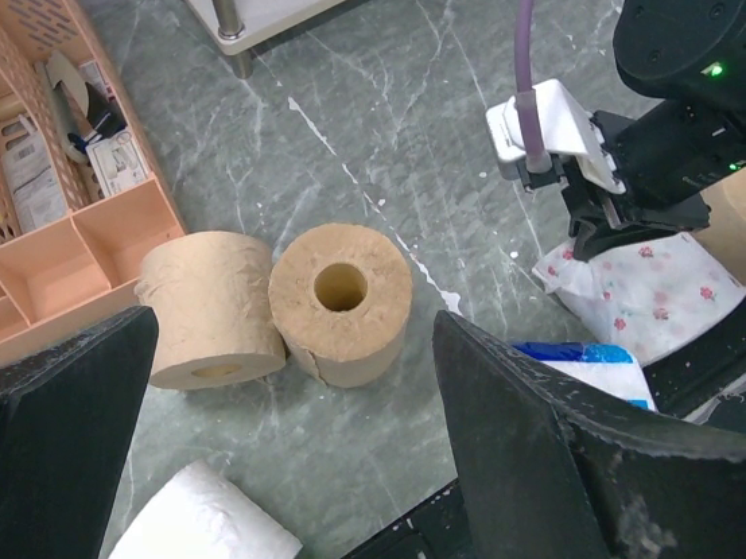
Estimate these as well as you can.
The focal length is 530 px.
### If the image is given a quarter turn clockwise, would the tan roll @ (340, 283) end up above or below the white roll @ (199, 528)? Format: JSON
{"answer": "below"}

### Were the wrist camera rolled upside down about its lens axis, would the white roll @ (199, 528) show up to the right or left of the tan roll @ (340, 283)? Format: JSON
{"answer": "right"}

